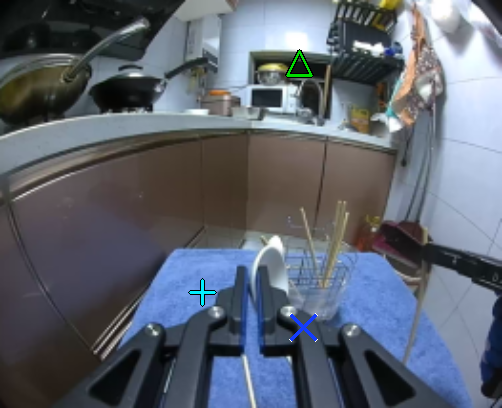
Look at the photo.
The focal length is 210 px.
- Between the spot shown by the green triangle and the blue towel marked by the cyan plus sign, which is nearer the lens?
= blue towel marked by the cyan plus sign
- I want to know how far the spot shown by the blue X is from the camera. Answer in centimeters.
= 6.5
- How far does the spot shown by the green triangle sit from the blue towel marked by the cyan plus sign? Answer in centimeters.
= 191.8
